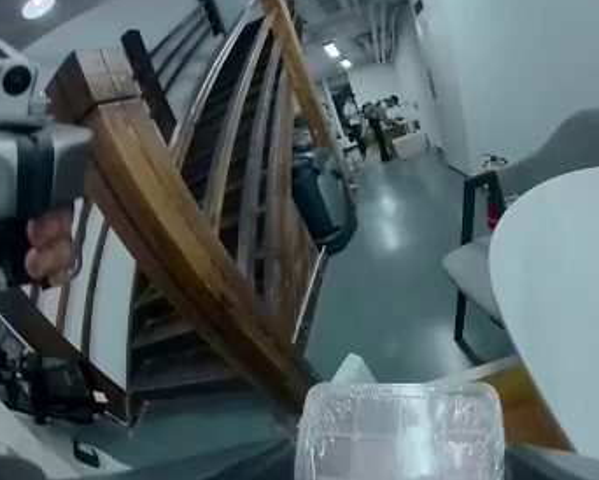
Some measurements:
- Farther one, the surface at (463, 237) or the surface at (521, 402)? Format: JSON
- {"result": "surface at (463, 237)"}
- What's the distance from my viewpoint to the surface at (249, 307)? (in cm) Format: JSON
- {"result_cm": 82.2}
- How far is it from the surface at (249, 307) over to the surface at (326, 356)? (in cm) Format: JSON
- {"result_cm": 57.1}
- What distance separates the surface at (326, 356) from the camera? (in cm) Format: JSON
- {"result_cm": 118.9}
- Is the distance from the camera to the surface at (302, 170) smaller than the distance from the camera to the surface at (305, 95)? Format: JSON
- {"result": true}
- Is the separation between the surface at (403, 214) and the camera under 400 cm? Format: JSON
- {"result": true}
